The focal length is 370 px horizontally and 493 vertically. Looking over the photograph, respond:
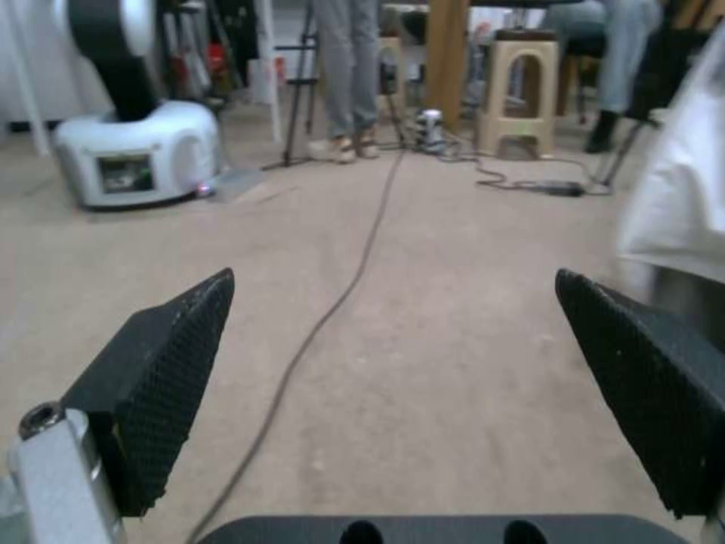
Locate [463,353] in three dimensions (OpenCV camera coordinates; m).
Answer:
(0.203, 0.124, 0.770)

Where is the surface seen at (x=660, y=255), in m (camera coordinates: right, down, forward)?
(0.479, -0.023, 0.599)

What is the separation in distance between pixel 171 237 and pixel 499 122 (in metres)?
1.536

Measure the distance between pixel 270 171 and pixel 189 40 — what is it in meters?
1.378

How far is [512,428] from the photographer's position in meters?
0.628

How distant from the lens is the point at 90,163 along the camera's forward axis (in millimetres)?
1244

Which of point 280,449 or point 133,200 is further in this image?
point 133,200

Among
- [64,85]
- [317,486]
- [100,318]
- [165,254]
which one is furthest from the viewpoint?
[64,85]

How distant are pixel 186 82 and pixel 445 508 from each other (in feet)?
8.168

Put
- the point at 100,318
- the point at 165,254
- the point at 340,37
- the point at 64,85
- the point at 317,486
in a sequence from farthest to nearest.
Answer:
1. the point at 64,85
2. the point at 340,37
3. the point at 165,254
4. the point at 100,318
5. the point at 317,486

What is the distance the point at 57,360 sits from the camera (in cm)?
74.8

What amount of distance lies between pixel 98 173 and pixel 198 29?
1.893 metres

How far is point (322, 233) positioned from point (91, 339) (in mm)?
641

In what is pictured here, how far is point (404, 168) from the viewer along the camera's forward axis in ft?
5.687

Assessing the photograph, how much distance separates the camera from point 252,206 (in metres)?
1.380

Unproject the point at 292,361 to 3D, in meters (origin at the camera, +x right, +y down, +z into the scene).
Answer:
(-0.148, 0.133, 0.753)

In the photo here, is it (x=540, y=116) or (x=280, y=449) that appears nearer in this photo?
(x=280, y=449)

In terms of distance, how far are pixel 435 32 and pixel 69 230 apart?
6.601ft

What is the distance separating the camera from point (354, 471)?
0.571 meters

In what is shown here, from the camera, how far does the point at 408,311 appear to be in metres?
0.882

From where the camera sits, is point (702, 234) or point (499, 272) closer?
point (702, 234)

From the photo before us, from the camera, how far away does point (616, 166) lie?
1.578 meters

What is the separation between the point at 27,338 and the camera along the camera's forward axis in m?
0.798
